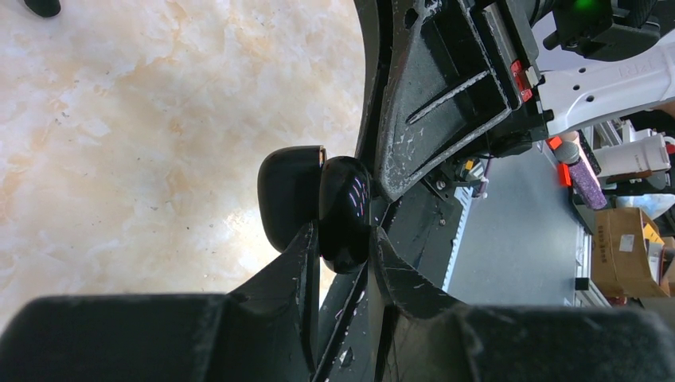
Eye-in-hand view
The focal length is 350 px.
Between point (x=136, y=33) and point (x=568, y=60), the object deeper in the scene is point (x=568, y=60).
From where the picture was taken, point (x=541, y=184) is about 73.7 cm away.
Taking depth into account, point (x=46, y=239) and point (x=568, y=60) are 51.9 cm apart.
